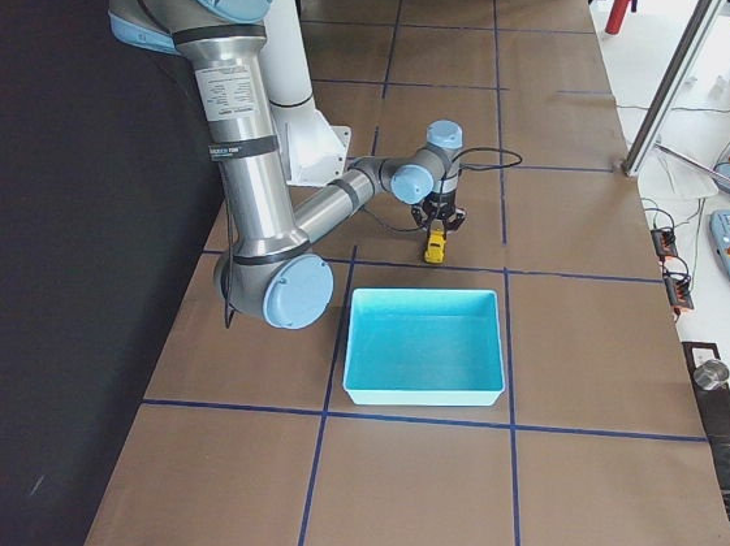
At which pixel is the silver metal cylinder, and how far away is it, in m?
(713, 373), 1.091 m
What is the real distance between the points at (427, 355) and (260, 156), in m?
0.606
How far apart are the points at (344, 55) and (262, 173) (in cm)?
134.9
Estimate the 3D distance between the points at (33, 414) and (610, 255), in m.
1.300
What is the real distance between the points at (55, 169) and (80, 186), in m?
0.069
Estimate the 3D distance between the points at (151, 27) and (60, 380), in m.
0.679
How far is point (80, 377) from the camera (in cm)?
96.8
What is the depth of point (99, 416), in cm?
105.0
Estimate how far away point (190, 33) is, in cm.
57.4
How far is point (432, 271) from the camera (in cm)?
123.7
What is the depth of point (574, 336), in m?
1.130
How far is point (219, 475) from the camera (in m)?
0.954
